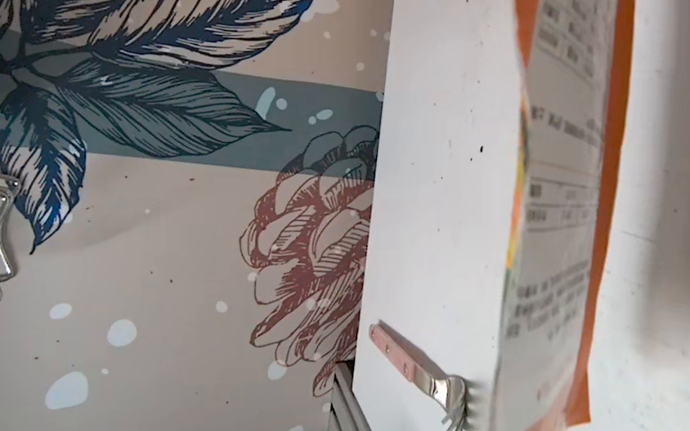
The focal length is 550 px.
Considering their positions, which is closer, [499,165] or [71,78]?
[499,165]

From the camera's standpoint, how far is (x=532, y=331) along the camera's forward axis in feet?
0.293

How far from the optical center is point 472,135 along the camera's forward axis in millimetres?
314

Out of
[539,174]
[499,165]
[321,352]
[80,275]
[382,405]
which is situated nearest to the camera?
[539,174]

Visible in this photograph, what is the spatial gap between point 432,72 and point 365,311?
22.8 centimetres

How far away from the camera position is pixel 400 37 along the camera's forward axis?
46.6cm

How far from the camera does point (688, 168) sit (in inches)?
5.95

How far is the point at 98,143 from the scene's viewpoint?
0.545 metres

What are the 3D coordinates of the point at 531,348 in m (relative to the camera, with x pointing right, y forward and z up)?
(0.032, 0.090, -0.021)

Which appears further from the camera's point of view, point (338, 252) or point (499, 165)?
point (338, 252)

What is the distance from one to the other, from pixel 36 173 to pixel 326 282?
0.263m

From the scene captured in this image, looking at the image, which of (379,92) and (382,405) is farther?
(379,92)

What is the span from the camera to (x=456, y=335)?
0.324 m

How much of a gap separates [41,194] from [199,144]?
127mm

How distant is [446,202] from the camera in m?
0.347

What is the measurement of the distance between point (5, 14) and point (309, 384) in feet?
1.343

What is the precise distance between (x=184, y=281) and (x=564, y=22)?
530 millimetres

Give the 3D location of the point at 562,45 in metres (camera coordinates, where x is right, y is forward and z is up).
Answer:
(0.037, 0.087, 0.027)

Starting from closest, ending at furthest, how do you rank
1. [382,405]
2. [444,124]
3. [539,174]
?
[539,174]
[444,124]
[382,405]

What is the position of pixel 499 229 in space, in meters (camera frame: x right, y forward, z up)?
(0.081, 0.278, -0.007)

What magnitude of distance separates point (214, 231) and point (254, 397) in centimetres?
16.5

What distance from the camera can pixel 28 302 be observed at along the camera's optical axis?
560 millimetres

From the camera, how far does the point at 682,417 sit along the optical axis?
0.156 meters
